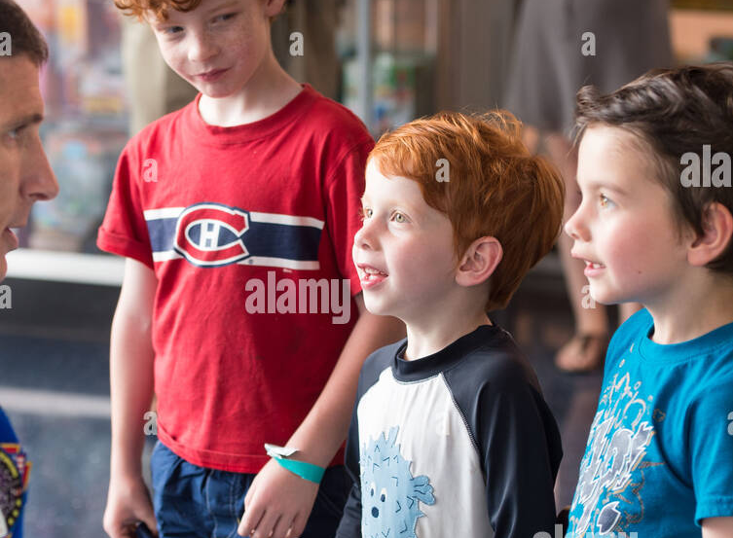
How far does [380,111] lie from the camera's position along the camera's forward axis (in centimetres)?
472

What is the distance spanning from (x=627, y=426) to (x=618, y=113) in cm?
31

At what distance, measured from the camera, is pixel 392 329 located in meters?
1.62

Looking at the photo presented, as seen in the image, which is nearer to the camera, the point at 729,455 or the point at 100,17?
the point at 729,455

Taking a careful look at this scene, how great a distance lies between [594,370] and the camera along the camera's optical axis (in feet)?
12.8

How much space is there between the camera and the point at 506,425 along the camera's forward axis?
1.31m

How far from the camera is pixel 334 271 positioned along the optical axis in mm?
1633

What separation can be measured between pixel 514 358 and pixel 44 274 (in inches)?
129

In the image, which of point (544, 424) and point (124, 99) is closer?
point (544, 424)

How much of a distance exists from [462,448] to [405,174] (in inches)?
12.2

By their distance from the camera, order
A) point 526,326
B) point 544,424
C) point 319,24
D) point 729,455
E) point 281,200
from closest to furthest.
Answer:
point 729,455, point 544,424, point 281,200, point 319,24, point 526,326

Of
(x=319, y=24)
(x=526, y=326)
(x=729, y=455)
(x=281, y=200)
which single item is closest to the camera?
(x=729, y=455)

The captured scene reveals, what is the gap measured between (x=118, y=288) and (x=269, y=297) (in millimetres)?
3040

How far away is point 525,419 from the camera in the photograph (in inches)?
51.7

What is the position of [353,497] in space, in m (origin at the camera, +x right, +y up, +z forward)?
(-0.01, -0.27, 1.48)

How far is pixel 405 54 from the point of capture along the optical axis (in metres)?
4.74

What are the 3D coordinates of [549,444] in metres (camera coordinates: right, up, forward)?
(0.20, -0.19, 1.36)

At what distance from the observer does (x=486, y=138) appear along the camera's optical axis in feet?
4.71

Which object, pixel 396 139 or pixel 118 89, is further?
pixel 118 89

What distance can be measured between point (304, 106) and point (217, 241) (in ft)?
0.69

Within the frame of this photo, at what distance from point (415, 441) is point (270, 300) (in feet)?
1.22

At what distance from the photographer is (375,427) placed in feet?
4.62

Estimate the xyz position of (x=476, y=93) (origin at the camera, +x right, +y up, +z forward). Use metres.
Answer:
(0.40, 0.64, 4.72)
